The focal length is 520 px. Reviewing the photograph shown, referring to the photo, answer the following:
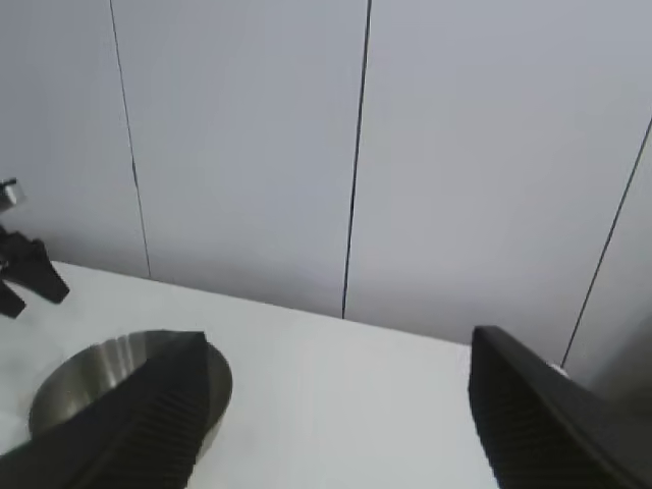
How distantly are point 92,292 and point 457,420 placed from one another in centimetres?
57.4

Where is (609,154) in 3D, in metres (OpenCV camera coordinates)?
(0.345, -0.097, 0.649)

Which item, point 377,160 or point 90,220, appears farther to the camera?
point 90,220

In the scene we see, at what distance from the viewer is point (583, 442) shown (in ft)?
0.240

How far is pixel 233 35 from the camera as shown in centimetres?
67.3

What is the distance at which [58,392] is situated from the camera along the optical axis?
1.854 ft

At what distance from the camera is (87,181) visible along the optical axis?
0.839 m

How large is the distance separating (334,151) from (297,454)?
0.385 metres

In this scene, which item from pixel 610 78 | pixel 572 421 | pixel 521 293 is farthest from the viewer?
pixel 521 293

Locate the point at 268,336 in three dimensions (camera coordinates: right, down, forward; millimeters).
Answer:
(-90, 154, 775)

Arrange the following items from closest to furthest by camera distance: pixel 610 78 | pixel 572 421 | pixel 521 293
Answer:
pixel 572 421 < pixel 610 78 < pixel 521 293

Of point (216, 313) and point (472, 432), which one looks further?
point (216, 313)

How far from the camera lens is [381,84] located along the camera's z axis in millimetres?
664

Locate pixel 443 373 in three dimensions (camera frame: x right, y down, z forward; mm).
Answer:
(163, 201, 749)

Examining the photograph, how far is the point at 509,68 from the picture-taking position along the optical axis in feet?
2.053

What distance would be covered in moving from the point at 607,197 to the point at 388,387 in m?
0.377

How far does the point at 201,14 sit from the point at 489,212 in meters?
0.458

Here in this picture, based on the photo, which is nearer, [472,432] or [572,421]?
[572,421]

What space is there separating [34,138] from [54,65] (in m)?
0.131

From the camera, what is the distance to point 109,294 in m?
0.825

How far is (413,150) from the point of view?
0.696 m

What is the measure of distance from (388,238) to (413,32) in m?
0.285

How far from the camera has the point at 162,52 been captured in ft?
2.316
